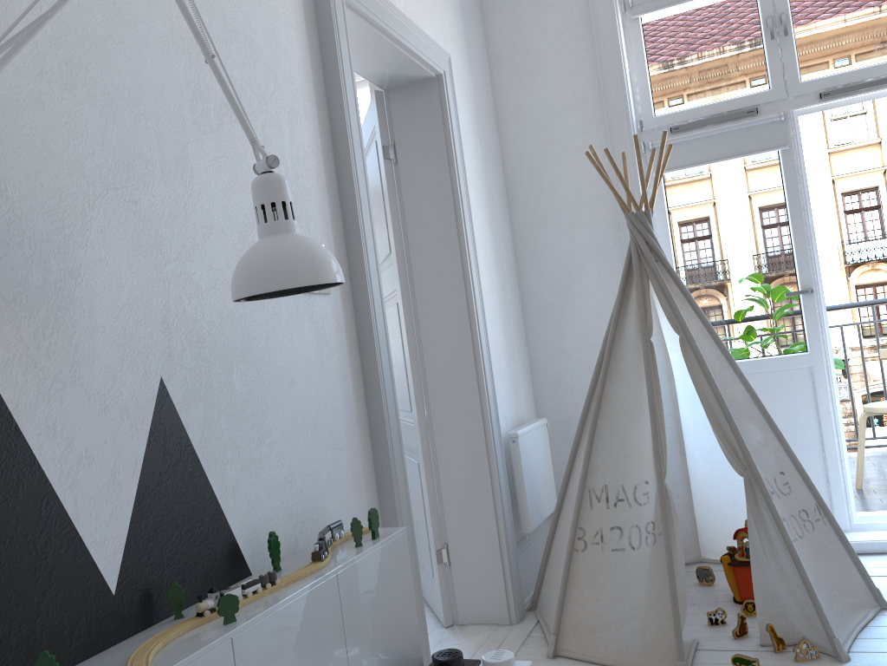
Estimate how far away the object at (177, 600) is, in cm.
130.6
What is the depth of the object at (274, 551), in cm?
154.3
